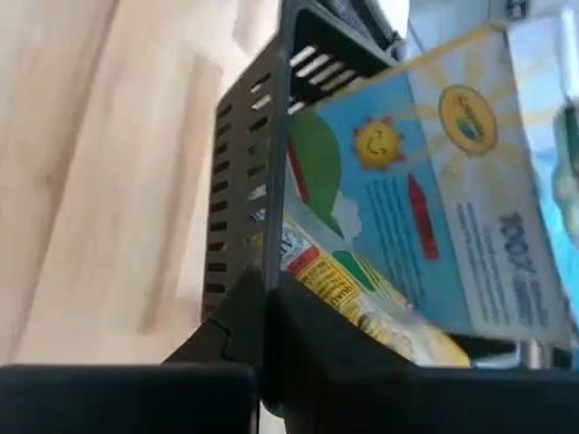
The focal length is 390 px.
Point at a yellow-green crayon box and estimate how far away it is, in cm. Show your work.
Pixel: (449, 158)
Edge pixels: (421, 57), (492, 335)
Span in the image = sqrt((492 - 421)**2 + (335 - 57)**2) = 287 px
Actual span ~ 8.4 cm
Distance = focal length * actual span / span in the image = 390 * 8.4 / 287 = 11.4 cm
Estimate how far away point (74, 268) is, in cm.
21.5
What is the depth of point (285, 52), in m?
0.11
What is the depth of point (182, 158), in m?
0.27
